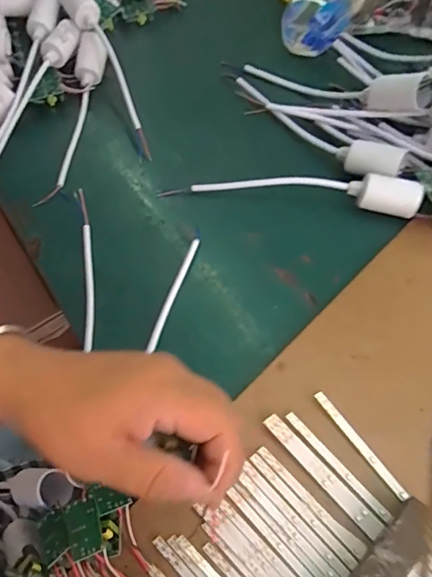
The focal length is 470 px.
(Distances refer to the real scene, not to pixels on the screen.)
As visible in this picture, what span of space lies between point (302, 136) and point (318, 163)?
3.3 cm

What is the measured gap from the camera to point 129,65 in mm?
648

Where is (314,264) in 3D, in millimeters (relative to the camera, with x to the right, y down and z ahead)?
(75, -17, 395)

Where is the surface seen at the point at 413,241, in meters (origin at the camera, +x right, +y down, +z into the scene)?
(0.152, -0.035, 0.405)

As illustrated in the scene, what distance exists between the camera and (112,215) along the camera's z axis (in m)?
0.405

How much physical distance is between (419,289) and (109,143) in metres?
0.299

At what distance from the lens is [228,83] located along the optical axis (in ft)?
1.620

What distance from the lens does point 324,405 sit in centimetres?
32.3

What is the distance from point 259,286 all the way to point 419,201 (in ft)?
0.470

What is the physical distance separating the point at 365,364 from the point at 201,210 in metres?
0.182

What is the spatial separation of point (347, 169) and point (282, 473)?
0.867 ft

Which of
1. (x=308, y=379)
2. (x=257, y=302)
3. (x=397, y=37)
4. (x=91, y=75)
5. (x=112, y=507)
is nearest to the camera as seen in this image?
(x=112, y=507)

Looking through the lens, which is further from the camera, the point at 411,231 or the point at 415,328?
the point at 411,231

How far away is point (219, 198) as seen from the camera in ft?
1.393

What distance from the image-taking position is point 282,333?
358 mm

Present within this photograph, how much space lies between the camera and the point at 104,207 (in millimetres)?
408

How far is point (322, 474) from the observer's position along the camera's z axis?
11.91 inches

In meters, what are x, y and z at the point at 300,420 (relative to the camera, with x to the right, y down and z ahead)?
(0.054, 0.089, 0.320)

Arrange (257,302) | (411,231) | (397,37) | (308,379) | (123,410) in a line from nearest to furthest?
(123,410) → (308,379) → (257,302) → (411,231) → (397,37)

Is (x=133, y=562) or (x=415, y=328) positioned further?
(x=415, y=328)

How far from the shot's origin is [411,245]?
40.2cm

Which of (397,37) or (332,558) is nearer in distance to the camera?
(332,558)

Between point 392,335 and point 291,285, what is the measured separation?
8.0 centimetres
